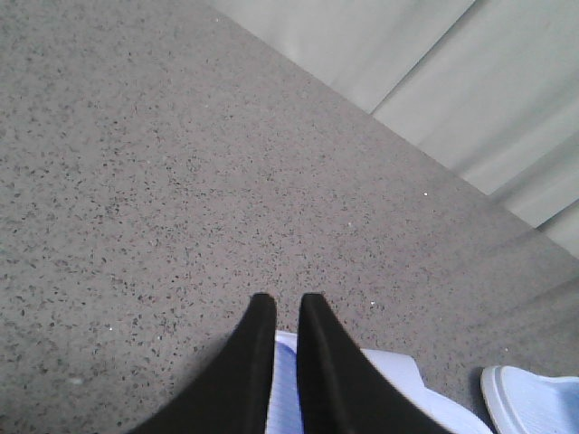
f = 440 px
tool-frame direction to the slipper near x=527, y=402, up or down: Down.
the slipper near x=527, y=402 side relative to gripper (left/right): Right.
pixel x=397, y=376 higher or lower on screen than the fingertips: Lower.
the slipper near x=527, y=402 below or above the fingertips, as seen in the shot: Below.
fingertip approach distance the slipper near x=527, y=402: 19.7 centimeters.
